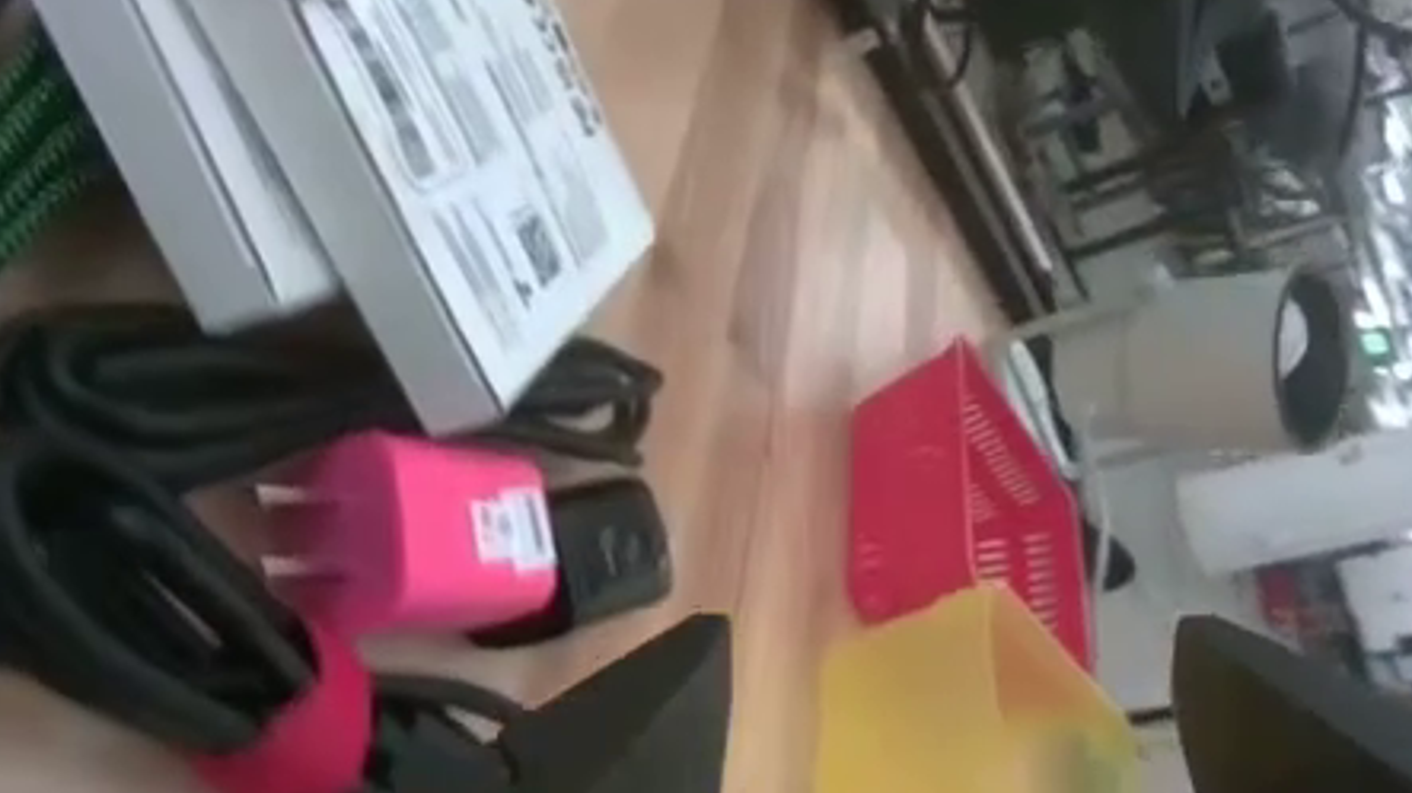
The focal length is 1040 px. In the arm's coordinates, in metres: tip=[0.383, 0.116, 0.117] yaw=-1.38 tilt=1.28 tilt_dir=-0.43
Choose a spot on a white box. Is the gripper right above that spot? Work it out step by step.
White box: pixel (384, 23)
Going straight down, the gripper lands at: (250, 769)
Offset right in the image: about -0.033 m, ignoring height (the point only appears right of the landing spot because of the viewpoint)
Offset up in the image: about 0.118 m
Image right, in the arm's axes = (cos(yaw), sin(yaw)) = (cos(-1.38), sin(-1.38)) = (0.190, -0.982)
Image up, in the arm's axes = (-sin(yaw), cos(yaw)) = (0.982, 0.190)
Move = offset right * image right + offset up * image up = -0.033 * (0.190, -0.982) + 0.118 * (0.982, 0.190) = (0.110, 0.055) m
Goal = tip + move = (0.383, 0.116) + (0.110, 0.055) = (0.493, 0.171) m
Length of the move = sqrt(0.110^2 + 0.055^2) = 0.123 m
Lined up (within 0.02 m)? 0.123 >= 0.02, so no
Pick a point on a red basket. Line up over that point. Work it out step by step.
Red basket: pixel (964, 517)
Going straight down, the gripper lands at: (250, 769)
Offset right in the image: about 0.215 m
Offset up in the image: about 0.138 m
Image right, in the arm's axes = (cos(yaw), sin(yaw)) = (cos(-1.38), sin(-1.38)) = (0.190, -0.982)
Image up, in the arm's axes = (-sin(yaw), cos(yaw)) = (0.982, 0.190)
Move = offset right * image right + offset up * image up = 0.215 * (0.190, -0.982) + 0.138 * (0.982, 0.190) = (0.176, -0.185) m
Goal = tip + move = (0.383, 0.116) + (0.176, -0.185) = (0.559, -0.069) m
Length of the move = sqrt(0.176^2 + (-0.185)^2) = 0.255 m
Lined up already (within 0.02 m)? 0.255 >= 0.02, so no
